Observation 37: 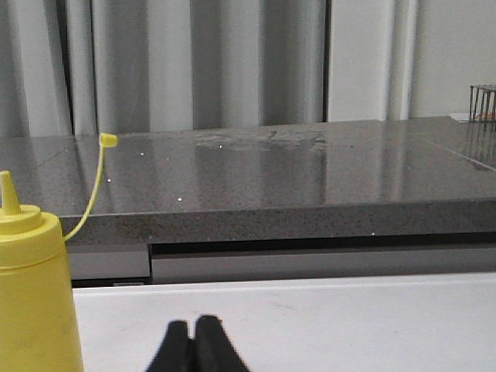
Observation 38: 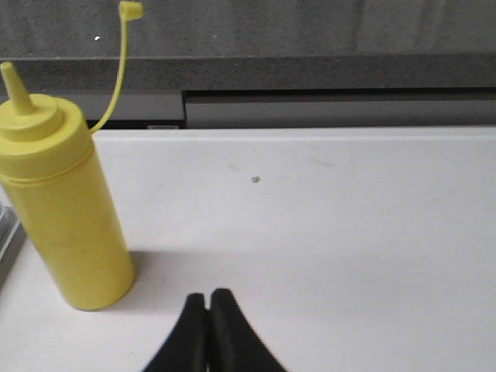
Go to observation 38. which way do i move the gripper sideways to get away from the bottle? Right.
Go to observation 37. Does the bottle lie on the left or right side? Left.
